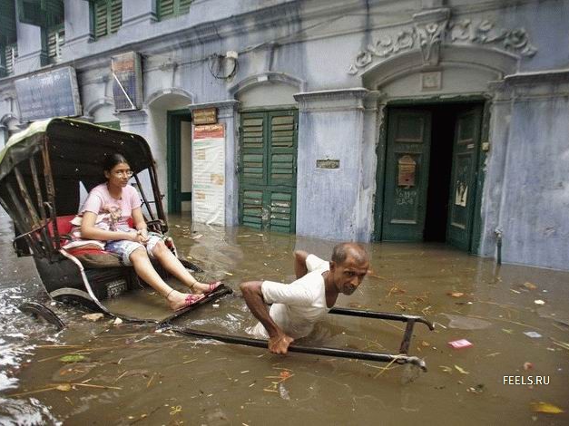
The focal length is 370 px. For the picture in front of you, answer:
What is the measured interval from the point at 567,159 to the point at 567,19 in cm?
197

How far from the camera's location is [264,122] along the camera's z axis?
8.39m

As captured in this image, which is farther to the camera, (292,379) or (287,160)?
(287,160)

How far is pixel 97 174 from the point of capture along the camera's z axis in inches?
192

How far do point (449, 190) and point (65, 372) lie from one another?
7.37 m

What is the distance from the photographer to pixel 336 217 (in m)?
7.37

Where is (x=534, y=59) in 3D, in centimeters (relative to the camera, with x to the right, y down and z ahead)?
(368, -226, 545)

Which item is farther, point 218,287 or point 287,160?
point 287,160

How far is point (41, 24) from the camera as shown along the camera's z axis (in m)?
12.9

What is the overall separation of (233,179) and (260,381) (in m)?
6.71

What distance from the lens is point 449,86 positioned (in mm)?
6472

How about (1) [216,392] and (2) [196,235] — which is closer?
(1) [216,392]

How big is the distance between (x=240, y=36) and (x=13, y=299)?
22.1ft

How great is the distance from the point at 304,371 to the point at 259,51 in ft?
23.3

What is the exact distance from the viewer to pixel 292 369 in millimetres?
2680

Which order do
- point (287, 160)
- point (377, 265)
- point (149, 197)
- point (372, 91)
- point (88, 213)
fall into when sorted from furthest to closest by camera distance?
point (149, 197) → point (287, 160) → point (372, 91) → point (377, 265) → point (88, 213)

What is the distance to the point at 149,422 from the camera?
209cm

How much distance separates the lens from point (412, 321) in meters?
2.88

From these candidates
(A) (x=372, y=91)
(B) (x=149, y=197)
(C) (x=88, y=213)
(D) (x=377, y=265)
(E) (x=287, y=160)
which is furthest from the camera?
(B) (x=149, y=197)

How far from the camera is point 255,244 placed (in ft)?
23.4

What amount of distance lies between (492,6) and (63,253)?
6.73 metres

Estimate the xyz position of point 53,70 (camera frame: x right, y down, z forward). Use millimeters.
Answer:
(-7494, -4649, 12097)

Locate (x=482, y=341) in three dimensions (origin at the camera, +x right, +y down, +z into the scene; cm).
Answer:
(172, 111, 322)
